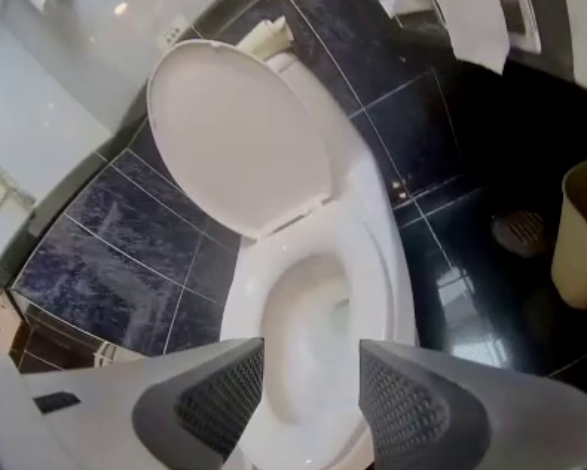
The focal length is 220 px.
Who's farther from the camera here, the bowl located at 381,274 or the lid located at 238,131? That's the lid.
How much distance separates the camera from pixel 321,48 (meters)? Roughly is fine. Approximately 0.46 m.
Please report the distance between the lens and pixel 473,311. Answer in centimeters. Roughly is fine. Its depth is about 48 cm.
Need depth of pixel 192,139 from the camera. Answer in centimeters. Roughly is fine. It's about 45 cm away.
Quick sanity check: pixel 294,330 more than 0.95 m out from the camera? No
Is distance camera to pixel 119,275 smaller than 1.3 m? Yes
